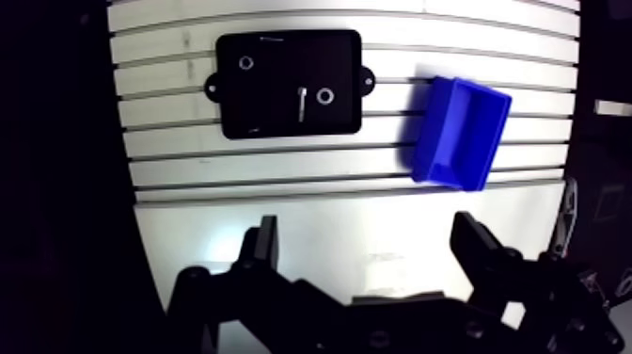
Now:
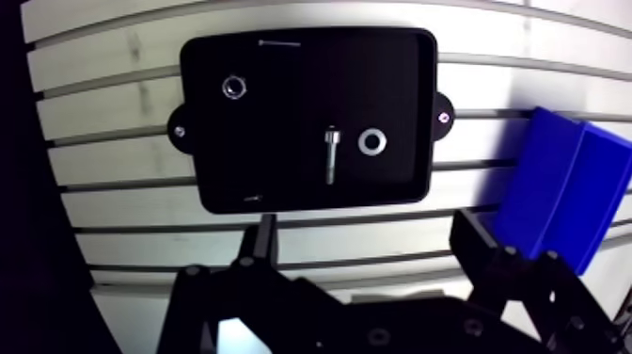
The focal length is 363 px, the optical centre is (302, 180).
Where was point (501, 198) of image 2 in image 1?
[417, 137]
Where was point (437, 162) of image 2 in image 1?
[366, 110]
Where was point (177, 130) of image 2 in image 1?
[210, 87]
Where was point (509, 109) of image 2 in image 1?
[416, 78]
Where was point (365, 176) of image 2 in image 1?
[322, 117]
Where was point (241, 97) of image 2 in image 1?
[249, 68]
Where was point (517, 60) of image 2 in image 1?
[420, 47]
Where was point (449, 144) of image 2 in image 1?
[375, 100]
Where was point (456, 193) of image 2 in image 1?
[382, 132]
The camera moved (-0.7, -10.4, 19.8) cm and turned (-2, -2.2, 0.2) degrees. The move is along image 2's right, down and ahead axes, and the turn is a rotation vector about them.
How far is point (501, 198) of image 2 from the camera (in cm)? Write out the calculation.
Match in image 1: (417, 137)
Lens distortion: too large to triangulate
Depth ≈ 33.2 cm
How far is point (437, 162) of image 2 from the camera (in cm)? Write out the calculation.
Match in image 1: (366, 110)
Lens distortion: too large to triangulate
Depth ≈ 31.8 cm
